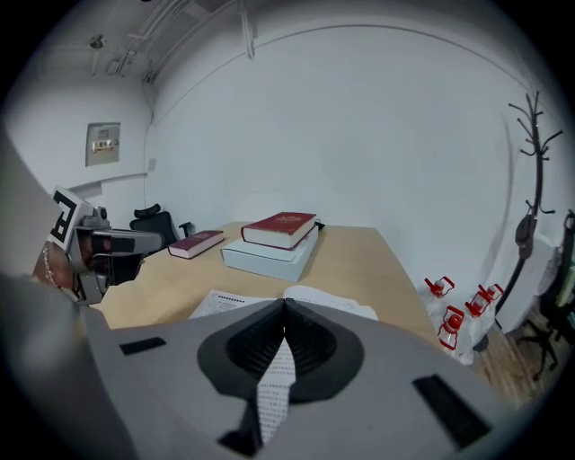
The range from the camera to the open pages @ (229, 304) is 0.24 m.
The scene depth at point (374, 244) is 0.48 m.
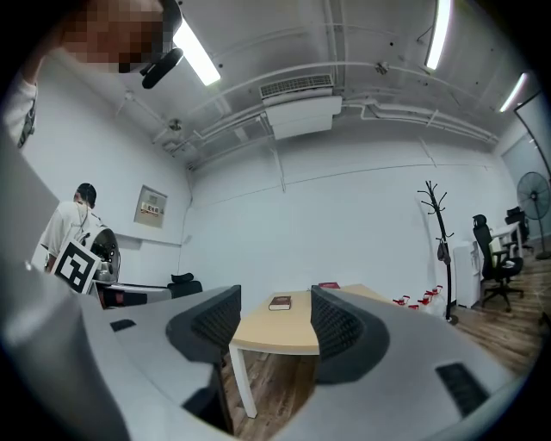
The range from the camera to point (312, 195) is 1.58 m.
The scene depth at point (337, 189) is 1.51 m.
